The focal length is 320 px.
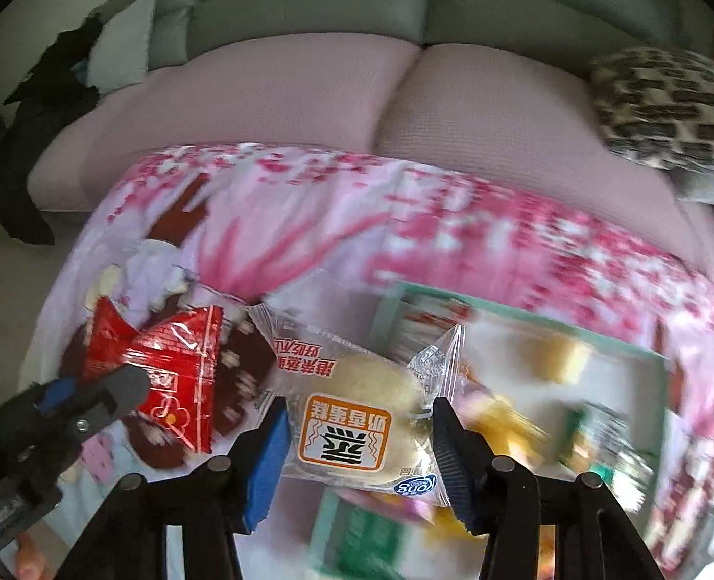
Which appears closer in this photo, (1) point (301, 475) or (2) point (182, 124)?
(1) point (301, 475)

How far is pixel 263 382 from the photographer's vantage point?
0.242 m

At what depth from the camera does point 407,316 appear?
0.752ft

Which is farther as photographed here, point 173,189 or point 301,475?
point 173,189

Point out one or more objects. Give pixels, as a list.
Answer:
- black-and-white patterned pillow (673, 104)
- clear-wrapped steamed cake (357, 415)

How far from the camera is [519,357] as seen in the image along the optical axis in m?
0.232

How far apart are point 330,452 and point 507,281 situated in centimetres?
22.6

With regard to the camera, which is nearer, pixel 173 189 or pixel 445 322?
pixel 445 322

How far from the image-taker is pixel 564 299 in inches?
9.89

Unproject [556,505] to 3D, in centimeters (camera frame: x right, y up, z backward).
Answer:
(5.3, -5.4, -5.5)

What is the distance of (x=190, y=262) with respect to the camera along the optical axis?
29.4 cm

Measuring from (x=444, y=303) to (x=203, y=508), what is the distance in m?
0.206

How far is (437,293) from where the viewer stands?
0.777 ft

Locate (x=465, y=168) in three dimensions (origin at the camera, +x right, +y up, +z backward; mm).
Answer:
(131, 151, -349)

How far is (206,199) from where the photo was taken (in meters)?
0.334

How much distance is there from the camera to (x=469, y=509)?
0.064m

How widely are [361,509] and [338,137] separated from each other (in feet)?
1.450

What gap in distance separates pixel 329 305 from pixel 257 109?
40.0 centimetres
